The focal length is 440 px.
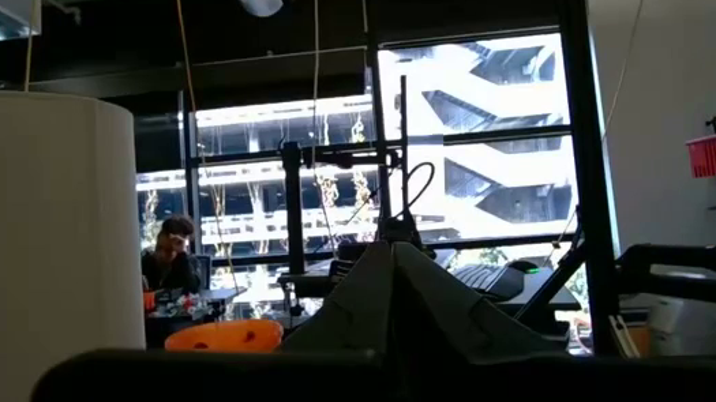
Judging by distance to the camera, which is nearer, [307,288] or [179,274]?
[307,288]

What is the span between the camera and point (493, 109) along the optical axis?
3414 millimetres

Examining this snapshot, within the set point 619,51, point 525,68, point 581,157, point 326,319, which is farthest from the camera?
point 525,68

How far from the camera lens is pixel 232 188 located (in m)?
3.396

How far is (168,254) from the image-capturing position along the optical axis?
104.83 inches

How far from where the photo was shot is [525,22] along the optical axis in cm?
329.7

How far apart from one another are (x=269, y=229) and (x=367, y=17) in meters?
1.788

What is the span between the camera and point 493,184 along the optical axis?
11.291ft

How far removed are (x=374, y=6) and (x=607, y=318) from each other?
3077 mm

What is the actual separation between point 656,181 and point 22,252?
3.487 meters

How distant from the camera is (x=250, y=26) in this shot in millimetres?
3313

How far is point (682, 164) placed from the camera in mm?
2984

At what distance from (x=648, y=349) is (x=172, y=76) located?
12.864 feet

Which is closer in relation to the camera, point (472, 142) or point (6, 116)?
point (6, 116)

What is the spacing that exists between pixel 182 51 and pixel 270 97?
30.68 inches

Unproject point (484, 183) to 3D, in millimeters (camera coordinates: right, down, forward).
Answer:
(971, -138, 3441)

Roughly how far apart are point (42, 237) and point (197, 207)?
3.240 meters

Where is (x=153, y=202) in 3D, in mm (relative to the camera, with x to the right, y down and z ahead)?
(-1611, 11, 3398)

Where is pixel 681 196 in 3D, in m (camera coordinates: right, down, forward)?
(2.132, -0.029, 2.991)

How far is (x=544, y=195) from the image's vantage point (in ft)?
11.289

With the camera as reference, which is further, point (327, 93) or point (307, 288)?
point (327, 93)

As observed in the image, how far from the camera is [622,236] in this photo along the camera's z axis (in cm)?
301.3

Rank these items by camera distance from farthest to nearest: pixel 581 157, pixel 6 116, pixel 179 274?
1. pixel 179 274
2. pixel 581 157
3. pixel 6 116
